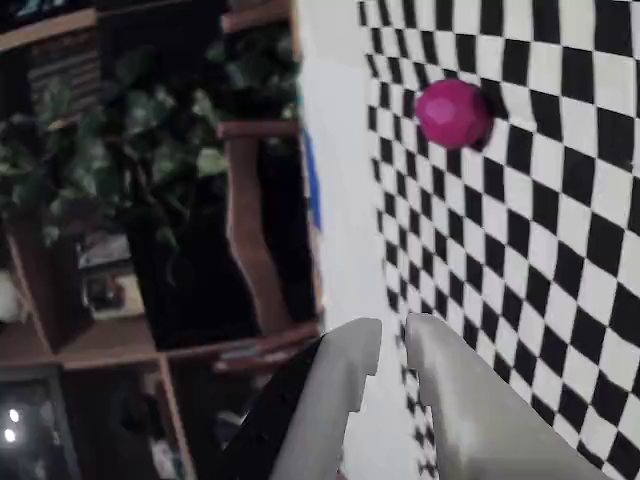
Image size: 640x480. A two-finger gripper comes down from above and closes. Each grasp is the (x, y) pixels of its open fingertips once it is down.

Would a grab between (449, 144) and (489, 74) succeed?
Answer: Yes

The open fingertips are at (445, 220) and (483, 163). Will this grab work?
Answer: No

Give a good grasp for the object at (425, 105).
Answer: [[465, 162], [476, 63]]

